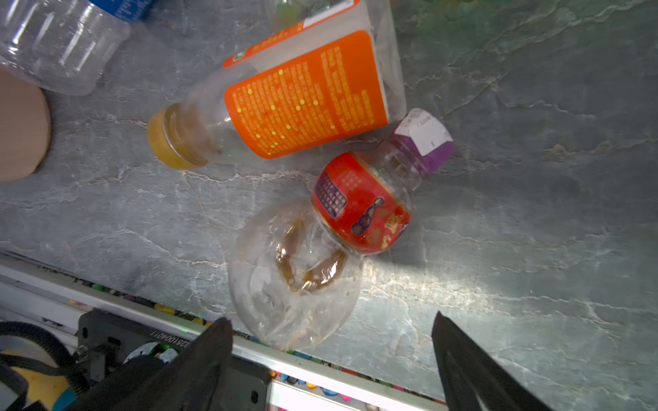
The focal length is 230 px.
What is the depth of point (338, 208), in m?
0.115
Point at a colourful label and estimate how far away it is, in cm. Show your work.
Pixel: (366, 216)
Endpoints: (323, 169), (392, 243)
Span in the image = sqrt((392 - 323)^2 + (243 - 169)^2) = 101 px
Real span ≈ 5.1 cm
Distance from the camera = focal length * real span / span in the image = 230 * 5.1 / 101 = 11.6 cm
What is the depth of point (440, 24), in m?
0.144
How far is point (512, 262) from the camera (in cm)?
14.7
